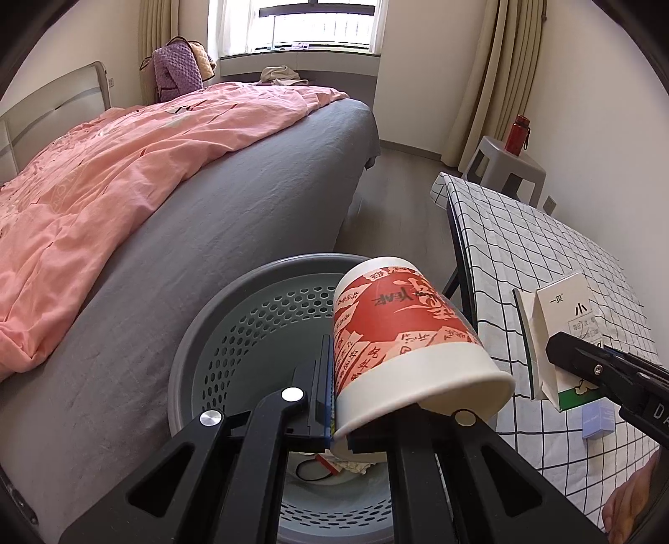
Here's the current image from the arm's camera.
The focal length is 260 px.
Operator: Between the spot at pixel column 391, row 176 and the bed at column 218, row 218, what's closest to the camera?
Robot: The bed at column 218, row 218.
Operator: Locate a grey perforated bin with one point.
Robot: column 251, row 318
Operator: Along the viewing direction, how far away is the red-and-white paper cup at column 402, row 331? No need to be exact. Spell it out.
Robot: Eight centimetres.
Operator: Where along the depth axis is the spot at pixel column 374, row 153, counting from the camera? No need to be exact. Spell it out.
Robot: One hundred seven centimetres.
